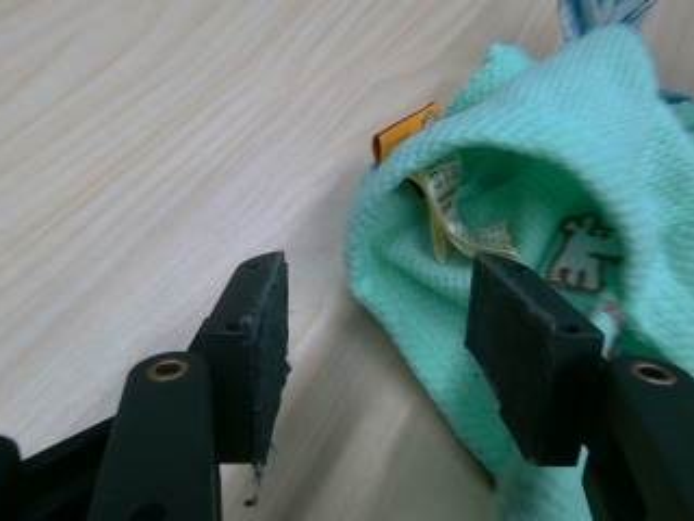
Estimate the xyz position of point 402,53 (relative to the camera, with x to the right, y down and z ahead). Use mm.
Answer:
(26, -96, 219)

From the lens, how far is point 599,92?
0.401 feet

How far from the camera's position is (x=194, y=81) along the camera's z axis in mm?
187

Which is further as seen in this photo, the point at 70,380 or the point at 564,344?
the point at 70,380

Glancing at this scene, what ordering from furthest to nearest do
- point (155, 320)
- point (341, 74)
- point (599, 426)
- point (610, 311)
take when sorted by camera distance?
1. point (341, 74)
2. point (155, 320)
3. point (610, 311)
4. point (599, 426)

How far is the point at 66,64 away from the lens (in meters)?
0.180

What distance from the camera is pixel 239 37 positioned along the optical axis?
204mm

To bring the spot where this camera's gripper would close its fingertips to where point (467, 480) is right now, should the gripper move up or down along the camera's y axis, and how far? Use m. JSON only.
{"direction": "down", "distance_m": 0.055}

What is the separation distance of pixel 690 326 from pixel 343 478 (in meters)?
0.096

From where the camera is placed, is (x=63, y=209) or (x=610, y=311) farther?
(x=63, y=209)

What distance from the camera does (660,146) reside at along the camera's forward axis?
12.0 centimetres

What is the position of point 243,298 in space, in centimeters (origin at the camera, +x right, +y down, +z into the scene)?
(-1.9, 0.7, 8.5)

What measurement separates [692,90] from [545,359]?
0.845 feet

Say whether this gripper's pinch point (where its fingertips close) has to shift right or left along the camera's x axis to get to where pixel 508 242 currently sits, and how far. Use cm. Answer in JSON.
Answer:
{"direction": "right", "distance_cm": 3.3}

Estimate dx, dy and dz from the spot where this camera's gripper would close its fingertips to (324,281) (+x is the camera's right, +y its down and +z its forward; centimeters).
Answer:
(-1.5, -0.1, 4.1)

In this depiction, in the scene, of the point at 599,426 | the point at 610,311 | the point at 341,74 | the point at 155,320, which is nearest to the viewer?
the point at 599,426

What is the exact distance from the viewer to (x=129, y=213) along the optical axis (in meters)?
0.153

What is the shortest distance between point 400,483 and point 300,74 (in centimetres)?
16.0

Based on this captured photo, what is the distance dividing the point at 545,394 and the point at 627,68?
10.5 cm

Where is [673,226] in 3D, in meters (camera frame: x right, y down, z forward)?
(0.084, -0.009, 0.121)

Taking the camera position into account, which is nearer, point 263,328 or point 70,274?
point 263,328

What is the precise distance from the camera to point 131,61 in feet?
0.611

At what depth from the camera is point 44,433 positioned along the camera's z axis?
119 millimetres

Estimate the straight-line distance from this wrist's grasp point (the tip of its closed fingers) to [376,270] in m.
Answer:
0.007

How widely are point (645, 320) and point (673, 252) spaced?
0.069 feet

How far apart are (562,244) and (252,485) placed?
0.103 meters

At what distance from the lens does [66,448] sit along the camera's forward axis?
63 millimetres
